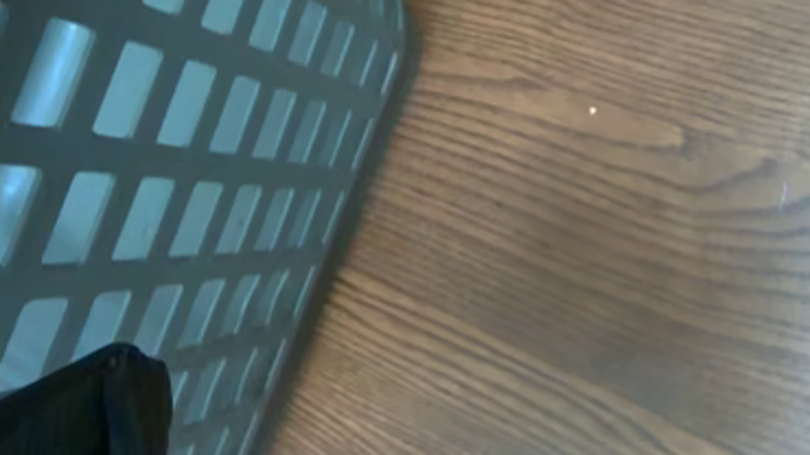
- Across and up/down, how far is the grey plastic lattice basket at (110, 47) from where the TCP is pointing?
- Left: 98 mm and up: 14 mm
- Along the approach vector, what's the offset from the TCP to the grey plastic lattice basket?
- Approx. 100 mm
